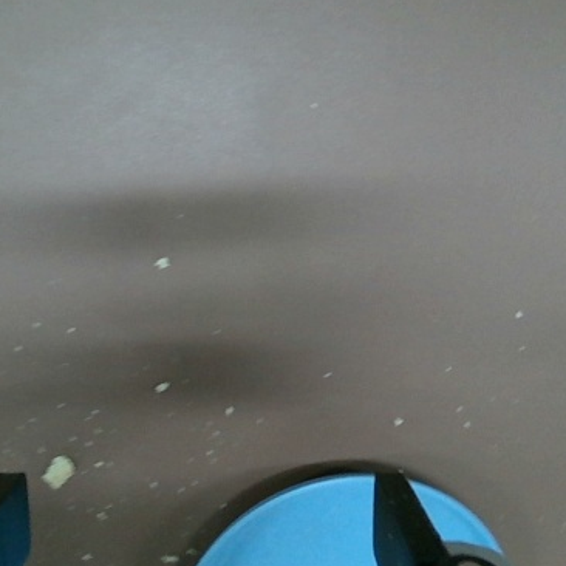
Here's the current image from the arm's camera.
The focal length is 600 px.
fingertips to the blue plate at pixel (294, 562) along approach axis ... 17.8 cm
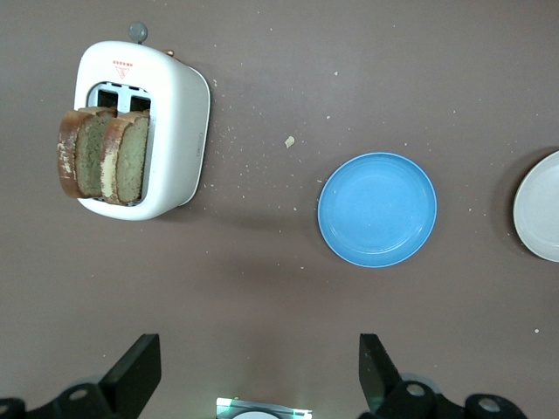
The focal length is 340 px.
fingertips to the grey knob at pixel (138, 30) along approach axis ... 27.2 cm
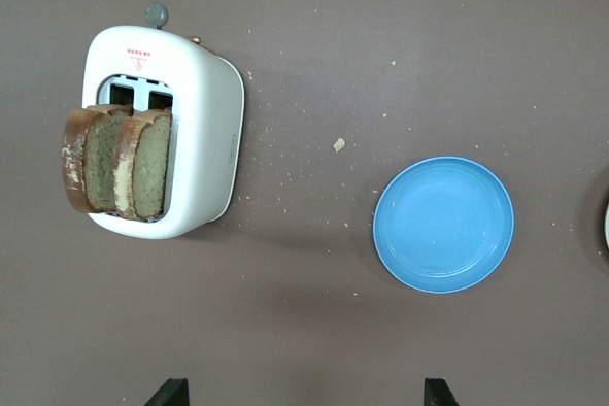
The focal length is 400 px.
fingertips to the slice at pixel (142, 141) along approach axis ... 21.4 cm
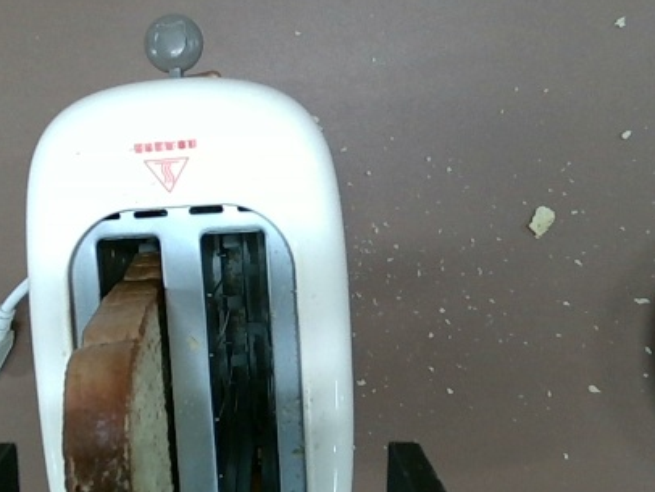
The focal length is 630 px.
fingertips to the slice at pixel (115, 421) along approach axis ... 1.5 cm
